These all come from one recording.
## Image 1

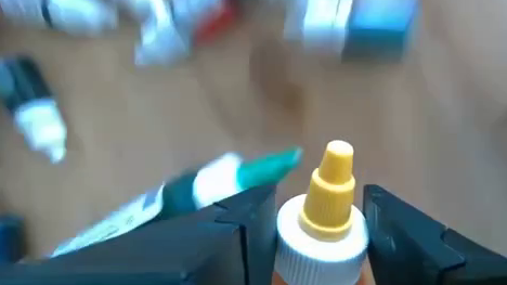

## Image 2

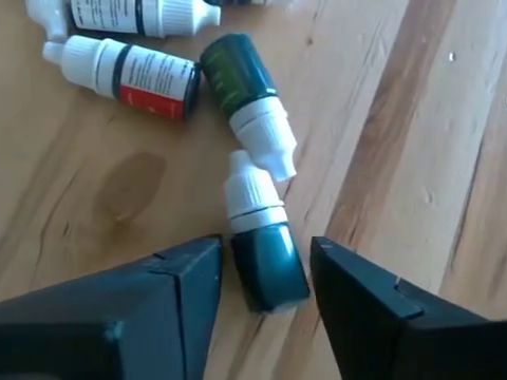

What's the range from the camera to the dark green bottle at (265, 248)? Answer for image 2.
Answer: ~0.10 m
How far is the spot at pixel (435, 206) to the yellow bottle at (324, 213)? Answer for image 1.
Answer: ~0.09 m
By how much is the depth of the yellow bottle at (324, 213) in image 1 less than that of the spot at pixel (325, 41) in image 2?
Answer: 0.04 m
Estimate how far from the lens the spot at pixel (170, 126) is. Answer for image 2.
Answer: ~0.12 m
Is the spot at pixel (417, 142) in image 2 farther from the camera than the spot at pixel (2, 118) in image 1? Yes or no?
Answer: no
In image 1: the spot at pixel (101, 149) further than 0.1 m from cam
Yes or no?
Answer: yes
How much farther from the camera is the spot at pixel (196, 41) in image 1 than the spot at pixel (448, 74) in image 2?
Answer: 0.02 m
